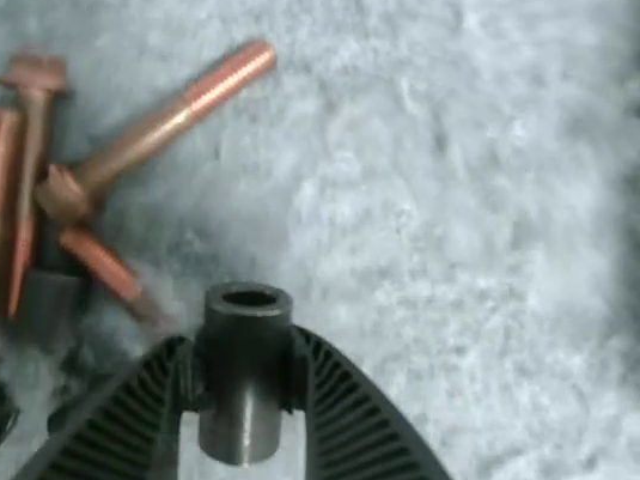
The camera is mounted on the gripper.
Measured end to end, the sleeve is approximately 0.040 meters.
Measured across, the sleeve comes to 0.020 meters.
